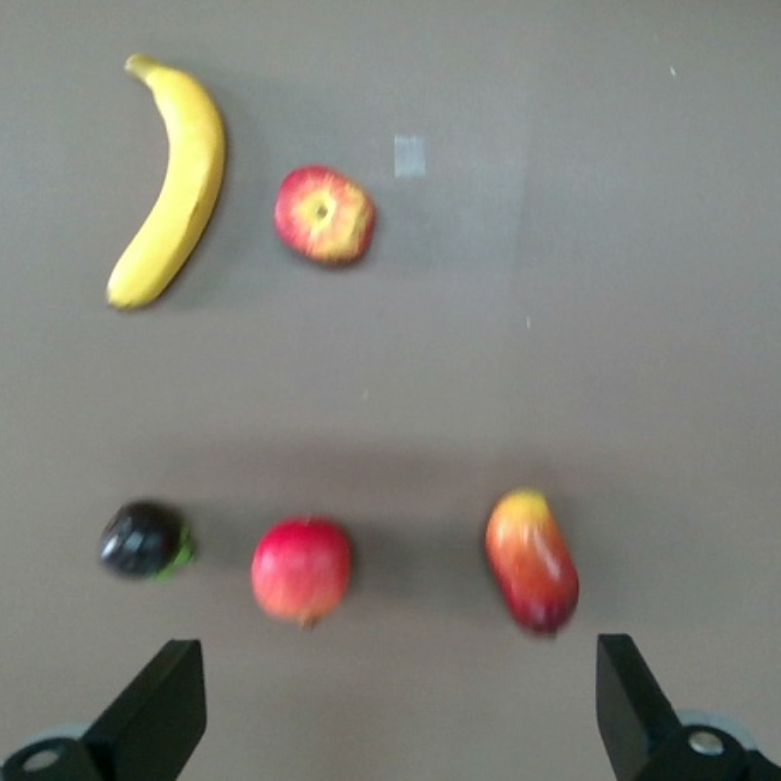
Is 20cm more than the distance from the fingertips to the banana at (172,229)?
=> No
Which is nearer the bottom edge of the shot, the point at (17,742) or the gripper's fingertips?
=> The point at (17,742)
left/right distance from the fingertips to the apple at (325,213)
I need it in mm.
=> 76mm left
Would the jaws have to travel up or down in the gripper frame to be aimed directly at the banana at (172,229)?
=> Up
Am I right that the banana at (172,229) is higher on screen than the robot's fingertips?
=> Yes
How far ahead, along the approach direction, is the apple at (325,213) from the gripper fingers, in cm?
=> About 32.3cm
